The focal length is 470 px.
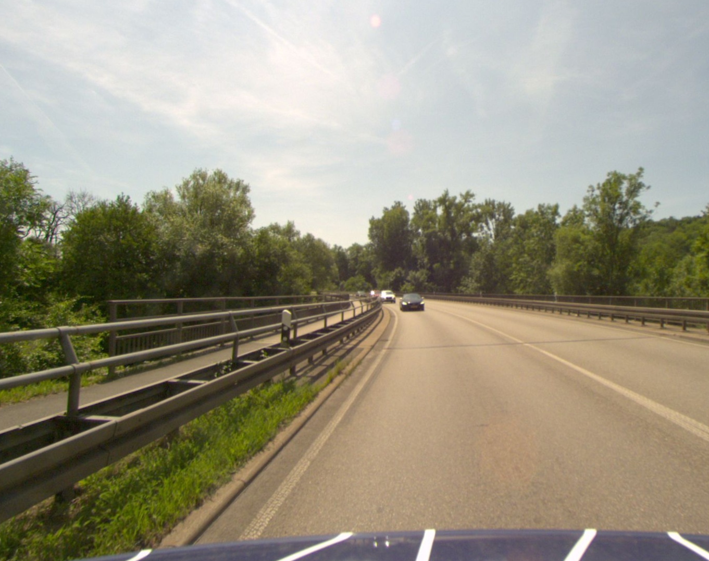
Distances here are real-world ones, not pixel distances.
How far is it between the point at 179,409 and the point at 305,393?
244cm

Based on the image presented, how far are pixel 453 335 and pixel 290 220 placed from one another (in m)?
67.2

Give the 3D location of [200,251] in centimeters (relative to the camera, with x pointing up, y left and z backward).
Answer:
(205, 1056, -3653)

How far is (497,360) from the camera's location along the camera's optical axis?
35.0 ft

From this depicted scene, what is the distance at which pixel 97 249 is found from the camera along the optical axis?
35570 mm

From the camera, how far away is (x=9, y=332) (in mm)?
11127

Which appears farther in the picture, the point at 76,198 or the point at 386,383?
the point at 76,198

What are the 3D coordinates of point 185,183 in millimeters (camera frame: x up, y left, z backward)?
(8603, 14428, -45827)

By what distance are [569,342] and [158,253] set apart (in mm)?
31718

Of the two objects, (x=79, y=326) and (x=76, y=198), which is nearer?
(x=79, y=326)

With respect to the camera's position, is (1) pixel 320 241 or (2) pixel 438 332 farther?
(1) pixel 320 241

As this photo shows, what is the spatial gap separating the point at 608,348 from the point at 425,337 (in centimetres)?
666

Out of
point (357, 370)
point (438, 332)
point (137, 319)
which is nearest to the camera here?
point (357, 370)

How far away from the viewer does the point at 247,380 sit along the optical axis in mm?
5536

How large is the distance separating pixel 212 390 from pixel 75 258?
3466cm

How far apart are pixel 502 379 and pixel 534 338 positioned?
6.80m

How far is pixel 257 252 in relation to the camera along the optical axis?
3974 centimetres

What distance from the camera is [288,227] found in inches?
3126

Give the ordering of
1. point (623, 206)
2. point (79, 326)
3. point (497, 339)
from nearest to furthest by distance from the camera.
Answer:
point (79, 326) → point (497, 339) → point (623, 206)

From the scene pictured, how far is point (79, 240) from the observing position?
118ft

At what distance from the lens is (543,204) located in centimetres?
5248

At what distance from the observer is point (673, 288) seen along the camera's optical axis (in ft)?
112

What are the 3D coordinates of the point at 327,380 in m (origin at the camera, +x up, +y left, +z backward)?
(-1.85, 0.39, -8.84)
